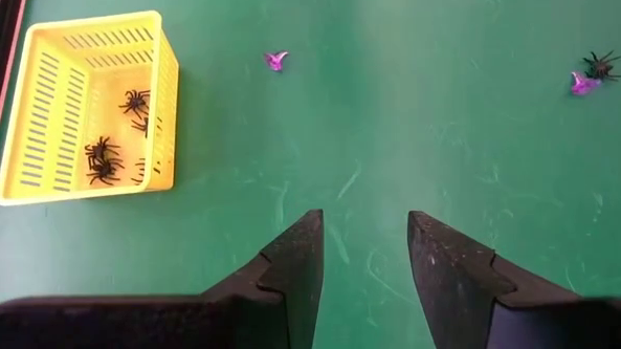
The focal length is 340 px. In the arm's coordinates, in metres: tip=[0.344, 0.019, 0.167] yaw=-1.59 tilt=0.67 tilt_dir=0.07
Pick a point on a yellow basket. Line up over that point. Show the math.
Yellow basket: at (94, 58)
Where the gripper would land: (364, 255)
Gap right in the picture ≈ -0.244 m
Gap up in the picture ≈ 0.176 m
Picture right, in the arm's axes = (cos(yaw), sin(yaw)) = (cos(-1.59), sin(-1.59)) = (-0.019, -1.000)
Picture up, in the arm's axes = (-sin(yaw), cos(yaw)) = (1.000, -0.019)
Move = gap right × picture right + gap up × picture up = -0.244 × (-0.019, -1.000) + 0.176 × (1.000, -0.019) = (0.181, 0.241) m
New position = tip + move = (0.344, 0.019) + (0.181, 0.241) = (0.525, 0.260) m
Distance to move = √(0.181² + 0.241²) = 0.301 m
Lined up before moving (within 0.02 m)? 0.301 ≥ 0.02, so no
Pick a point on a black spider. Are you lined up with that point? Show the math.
Black spider: at (601, 67)
Where the gripper would land: (364, 255)
Gap right in the picture ≈ 0.215 m
Gap up in the picture ≈ 0.160 m
Picture right, in the arm's axes = (cos(yaw), sin(yaw)) = (cos(-1.59), sin(-1.59)) = (-0.019, -1.000)
Picture up, in the arm's axes = (-sin(yaw), cos(yaw)) = (1.000, -0.019)
Move = gap right × picture right + gap up × picture up = 0.215 × (-0.019, -1.000) + 0.160 × (1.000, -0.019) = (0.156, -0.218) m
New position = tip + move = (0.344, 0.019) + (0.156, -0.218) = (0.500, -0.199) m
Distance to move = √(0.156² + (-0.218)²) = 0.268 m
Lined up (within 0.02 m)? 0.268 ≥ 0.02, so no
